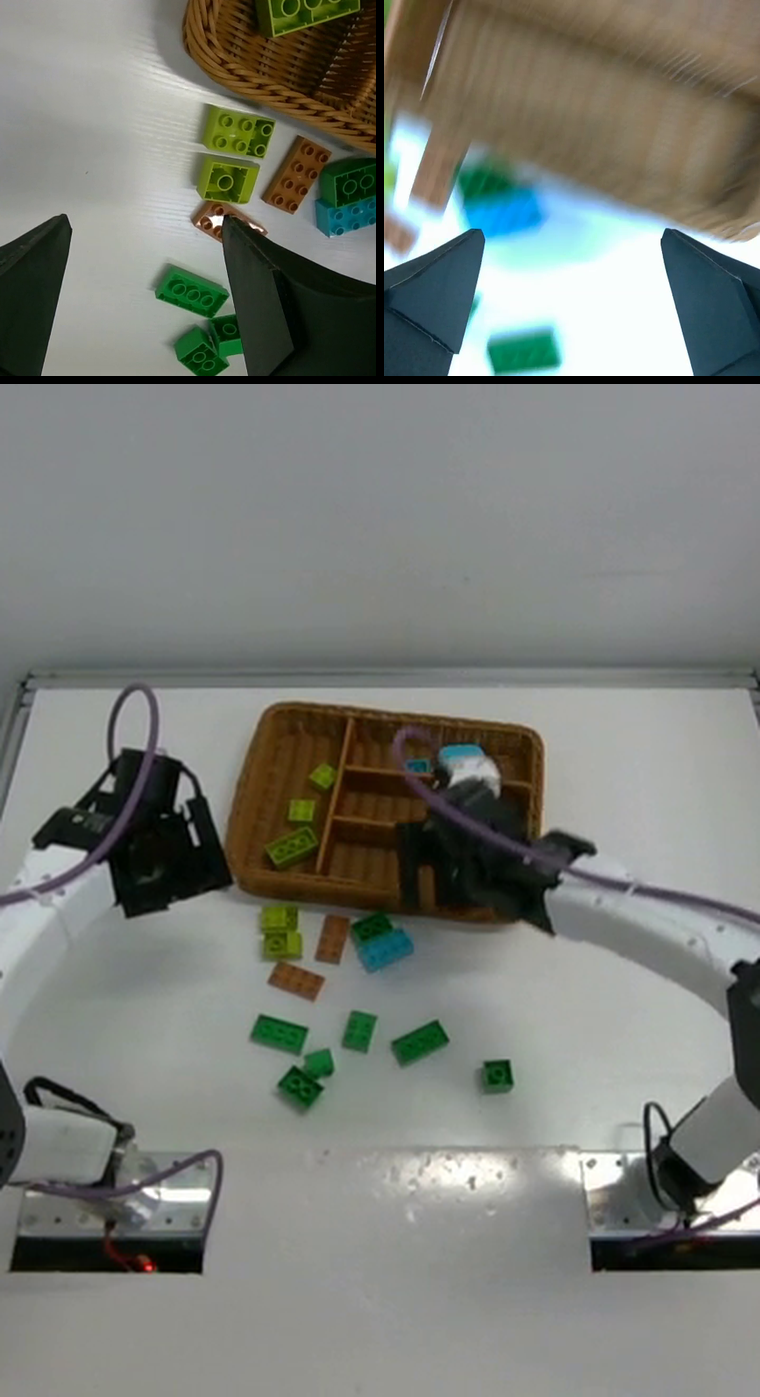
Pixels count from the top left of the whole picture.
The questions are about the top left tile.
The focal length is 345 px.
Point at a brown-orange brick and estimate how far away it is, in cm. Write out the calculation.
Pixel: (297, 172)
Endpoints: (277, 208), (315, 143)
Apparent span = √((315 − 277)² + (208 − 143)²) = 75 px
Real span ≈ 6.2 cm
Distance from the camera = focal length × real span / apparent span = 345 × 6.2 / 75 = 28.5 cm
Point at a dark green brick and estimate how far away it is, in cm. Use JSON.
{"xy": [353, 182], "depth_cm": 29.2}
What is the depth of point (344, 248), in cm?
33.8
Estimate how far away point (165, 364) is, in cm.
35.2
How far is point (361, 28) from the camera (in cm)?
23.9
